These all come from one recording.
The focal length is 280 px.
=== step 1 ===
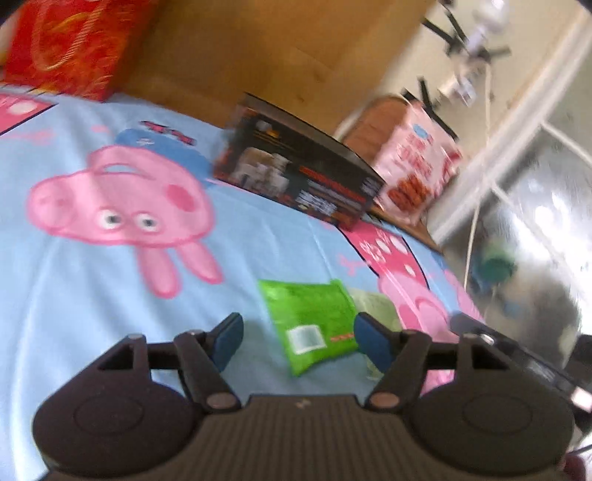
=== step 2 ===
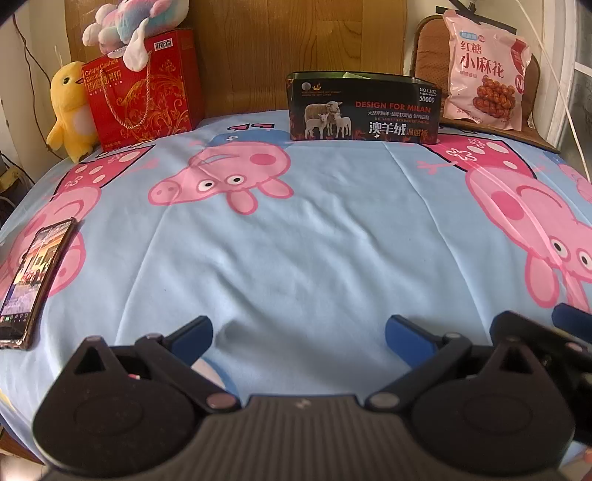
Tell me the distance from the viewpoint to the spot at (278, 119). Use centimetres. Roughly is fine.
40
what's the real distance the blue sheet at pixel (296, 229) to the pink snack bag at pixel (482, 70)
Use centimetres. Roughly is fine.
47
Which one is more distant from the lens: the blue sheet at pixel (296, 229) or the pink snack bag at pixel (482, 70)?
pink snack bag
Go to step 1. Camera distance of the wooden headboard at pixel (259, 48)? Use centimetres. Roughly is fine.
34
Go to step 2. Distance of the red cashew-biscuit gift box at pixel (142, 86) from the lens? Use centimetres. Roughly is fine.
33
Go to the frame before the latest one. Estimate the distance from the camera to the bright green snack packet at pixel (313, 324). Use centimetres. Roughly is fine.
17
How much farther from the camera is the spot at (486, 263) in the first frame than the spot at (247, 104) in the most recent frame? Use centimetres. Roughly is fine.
14
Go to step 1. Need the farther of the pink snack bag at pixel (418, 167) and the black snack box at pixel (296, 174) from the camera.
pink snack bag
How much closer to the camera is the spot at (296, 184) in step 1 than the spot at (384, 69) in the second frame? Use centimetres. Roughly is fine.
14
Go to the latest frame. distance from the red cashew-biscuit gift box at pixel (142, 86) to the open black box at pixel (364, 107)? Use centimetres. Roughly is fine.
36
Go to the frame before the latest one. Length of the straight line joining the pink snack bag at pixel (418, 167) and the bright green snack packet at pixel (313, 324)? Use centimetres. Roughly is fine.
43
